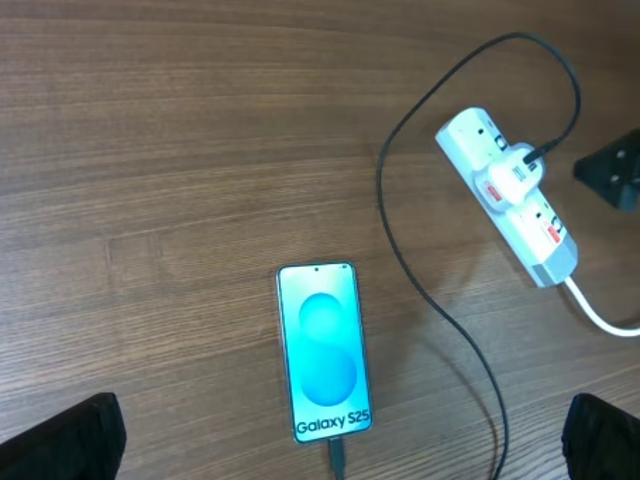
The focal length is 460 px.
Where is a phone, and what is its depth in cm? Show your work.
Location: (315, 287)
Endpoints: (314, 264), (333, 435)
Size in the image = sqrt((333 - 314)**2 + (435 - 264)**2) = 172 px
True size ~ 14.4 cm
Distance = focal length * true size / size in the image = 460 * 14.4 / 172 = 38.5 cm
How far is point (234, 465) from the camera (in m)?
0.354
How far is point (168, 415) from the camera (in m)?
0.344
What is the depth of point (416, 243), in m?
0.452
